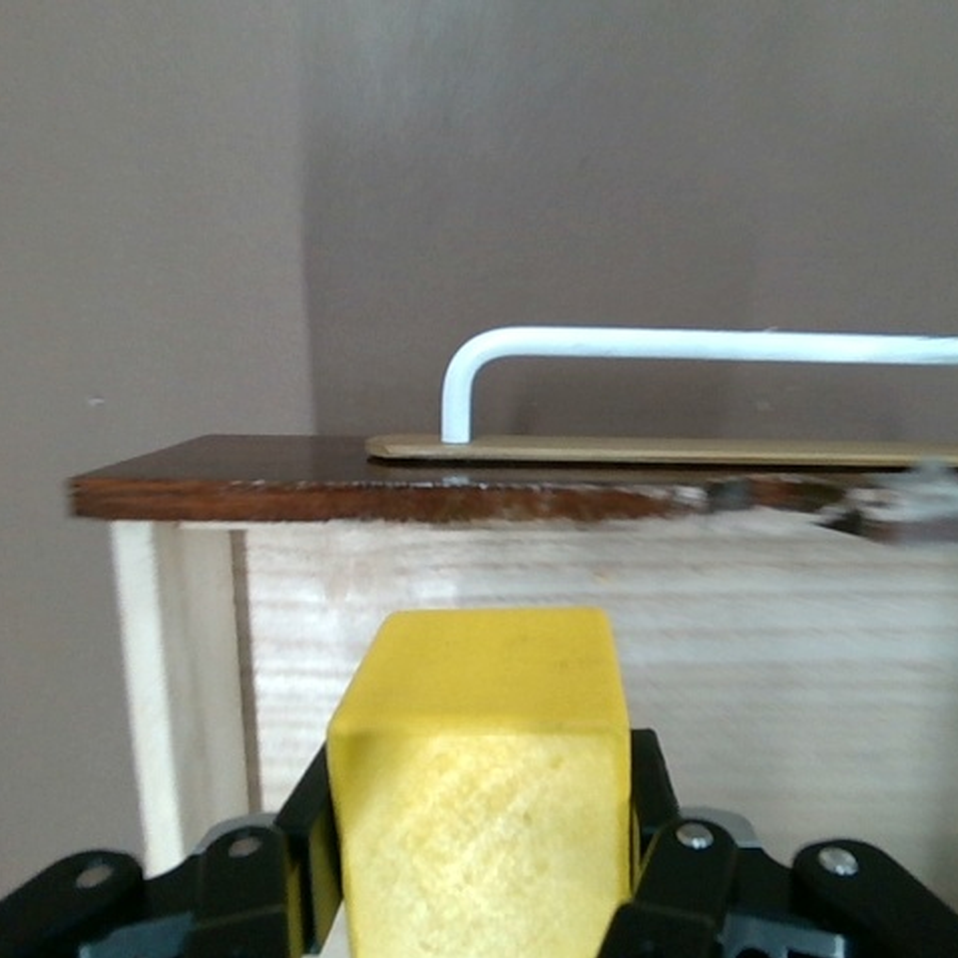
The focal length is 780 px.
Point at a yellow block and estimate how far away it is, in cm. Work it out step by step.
Location: (482, 730)
Endpoints: (334, 789), (628, 783)
Size in the image = sqrt((628 - 334)^2 + (789 - 783)^2) = 294 px
Physical size: about 5.0 cm
Distance from the camera = focal length * physical size / size in the image = 780 * 5.0 / 294 = 13.3 cm
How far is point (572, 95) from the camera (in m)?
0.301
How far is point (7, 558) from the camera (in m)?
0.344
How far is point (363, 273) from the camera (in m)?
0.319
